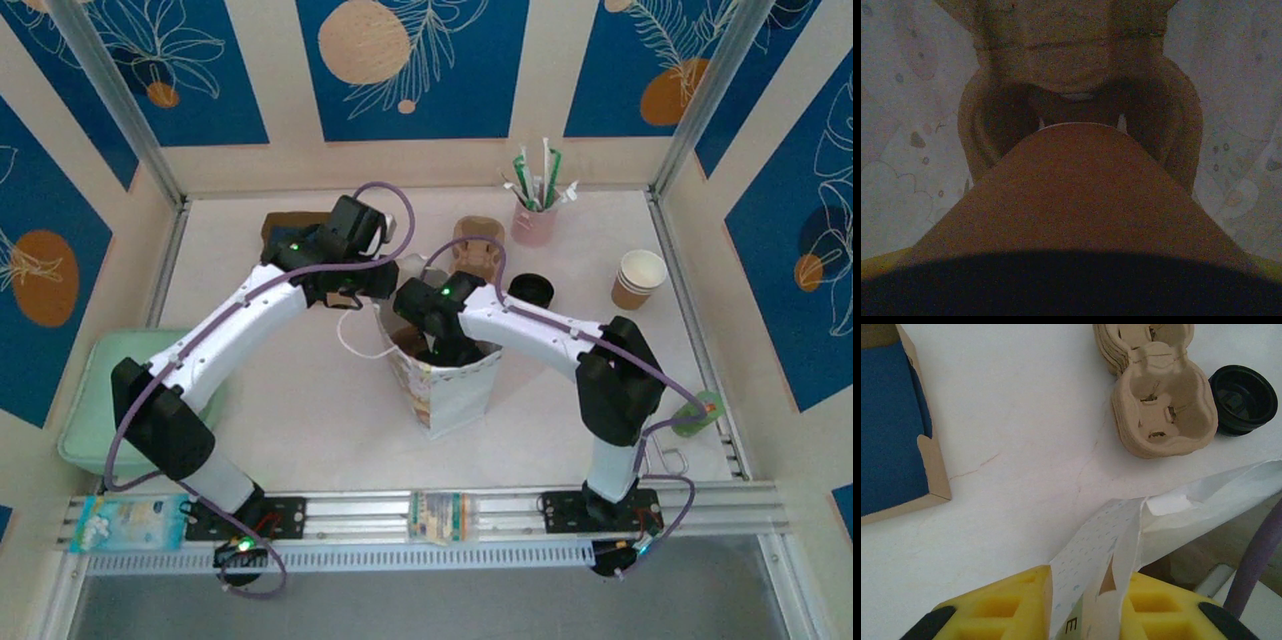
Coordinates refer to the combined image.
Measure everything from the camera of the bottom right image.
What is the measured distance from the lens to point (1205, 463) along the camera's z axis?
13.78 inches

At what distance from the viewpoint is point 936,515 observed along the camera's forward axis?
0.962 feet

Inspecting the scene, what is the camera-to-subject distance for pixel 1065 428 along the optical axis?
1.085 feet

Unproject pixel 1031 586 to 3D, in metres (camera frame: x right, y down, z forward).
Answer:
(-0.011, 0.030, 0.073)

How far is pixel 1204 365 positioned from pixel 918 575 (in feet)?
1.51

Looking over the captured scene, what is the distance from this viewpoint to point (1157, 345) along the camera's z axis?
28.1cm

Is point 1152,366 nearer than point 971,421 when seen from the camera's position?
Yes

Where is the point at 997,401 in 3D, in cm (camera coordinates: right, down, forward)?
(-9.4, -10.1, 32.4)

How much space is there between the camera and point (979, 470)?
0.31 meters

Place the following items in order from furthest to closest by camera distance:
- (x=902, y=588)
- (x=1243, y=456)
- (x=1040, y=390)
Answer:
(x=1243, y=456) > (x=1040, y=390) > (x=902, y=588)

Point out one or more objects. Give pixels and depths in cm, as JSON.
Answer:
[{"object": "table", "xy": [1025, 423], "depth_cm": 32.5}]

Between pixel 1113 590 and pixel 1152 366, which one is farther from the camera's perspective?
pixel 1152 366

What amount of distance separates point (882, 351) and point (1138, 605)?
38.8cm

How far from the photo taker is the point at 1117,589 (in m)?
0.07

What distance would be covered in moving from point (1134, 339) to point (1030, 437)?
17.9 cm

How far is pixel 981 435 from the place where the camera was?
31.5 centimetres

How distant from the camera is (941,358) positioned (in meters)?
0.32

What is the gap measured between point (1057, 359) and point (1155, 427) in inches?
6.20
